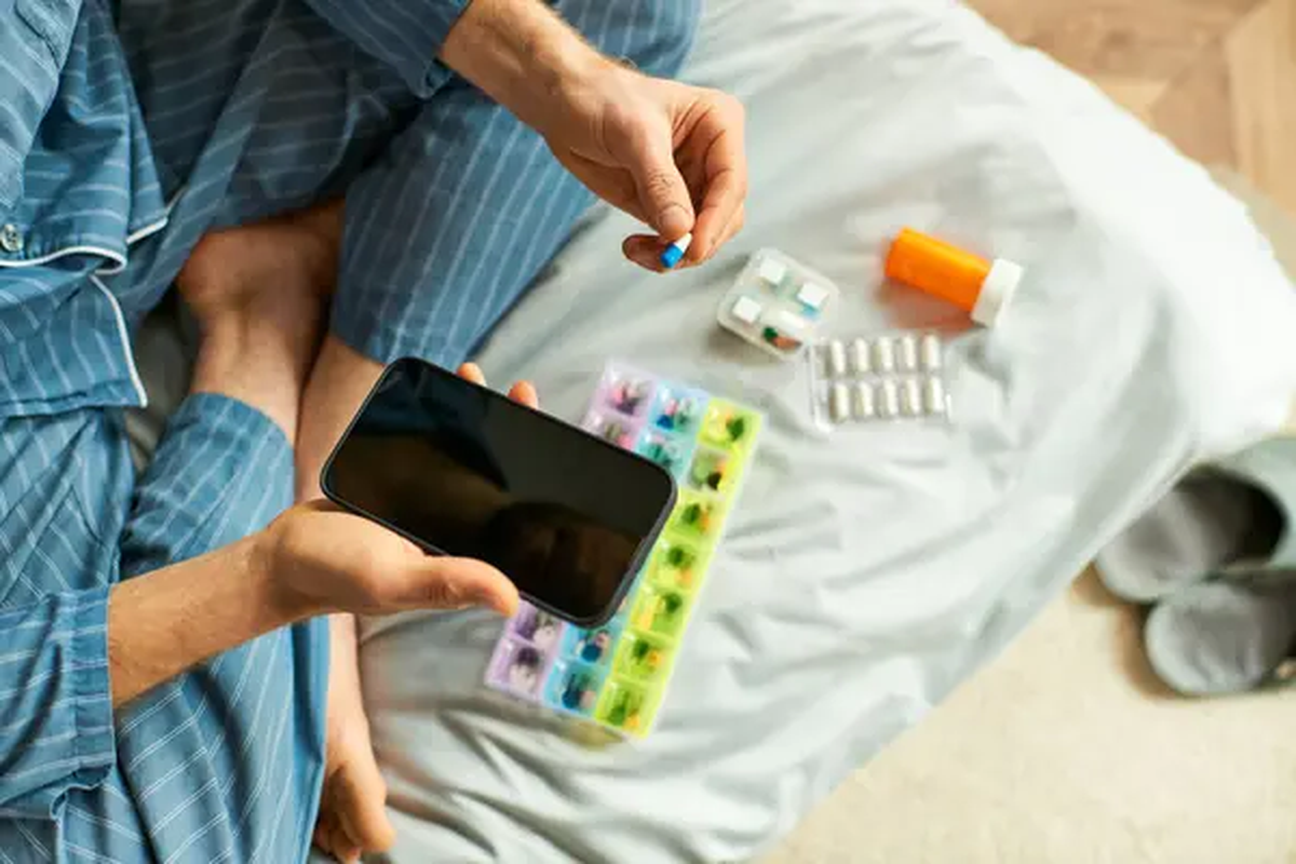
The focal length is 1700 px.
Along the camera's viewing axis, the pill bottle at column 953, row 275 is 90.5 centimeters out.
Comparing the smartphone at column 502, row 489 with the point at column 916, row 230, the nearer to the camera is the smartphone at column 502, row 489.
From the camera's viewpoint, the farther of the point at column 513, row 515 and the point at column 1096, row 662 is the point at column 1096, row 662.
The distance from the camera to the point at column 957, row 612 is 89.9 centimeters.
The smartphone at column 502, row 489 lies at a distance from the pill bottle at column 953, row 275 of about 28.1 centimeters.
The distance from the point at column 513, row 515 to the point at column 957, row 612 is 26.2 centimeters.
